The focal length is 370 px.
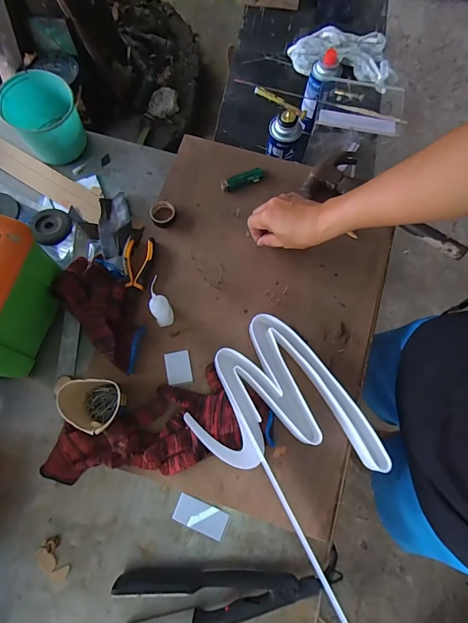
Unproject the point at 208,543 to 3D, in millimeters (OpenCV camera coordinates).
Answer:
(-38, 335, 534)

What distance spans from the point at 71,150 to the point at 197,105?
989 millimetres

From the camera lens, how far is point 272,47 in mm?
1000

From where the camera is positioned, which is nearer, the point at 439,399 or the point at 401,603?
the point at 439,399

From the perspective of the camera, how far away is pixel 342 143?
718mm

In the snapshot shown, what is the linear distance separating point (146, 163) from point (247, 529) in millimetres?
653

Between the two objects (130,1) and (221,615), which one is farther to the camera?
(130,1)

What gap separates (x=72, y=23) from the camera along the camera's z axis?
1187 mm

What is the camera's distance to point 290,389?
546 millimetres

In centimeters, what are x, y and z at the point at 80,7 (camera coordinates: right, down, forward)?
(-50.6, -100.4, 118.7)

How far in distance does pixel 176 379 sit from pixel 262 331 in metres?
0.157

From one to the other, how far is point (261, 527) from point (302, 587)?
0.088 metres

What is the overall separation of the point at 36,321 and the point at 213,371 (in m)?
0.284

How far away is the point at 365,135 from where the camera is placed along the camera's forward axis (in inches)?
27.17

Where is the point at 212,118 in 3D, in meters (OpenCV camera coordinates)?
(-0.090, -0.793, 1.497)

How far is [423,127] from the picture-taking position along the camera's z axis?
1595mm

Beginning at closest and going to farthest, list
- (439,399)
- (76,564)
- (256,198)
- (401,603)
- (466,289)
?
(439,399) < (76,564) < (256,198) < (401,603) < (466,289)

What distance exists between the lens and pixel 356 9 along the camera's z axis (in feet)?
3.317

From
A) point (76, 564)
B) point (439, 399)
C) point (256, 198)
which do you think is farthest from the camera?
point (256, 198)

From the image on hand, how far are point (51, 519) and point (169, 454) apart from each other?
205 mm

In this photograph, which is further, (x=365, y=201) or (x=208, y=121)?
(x=208, y=121)

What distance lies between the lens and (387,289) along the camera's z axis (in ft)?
4.666

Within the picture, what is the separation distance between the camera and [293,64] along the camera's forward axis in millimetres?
989
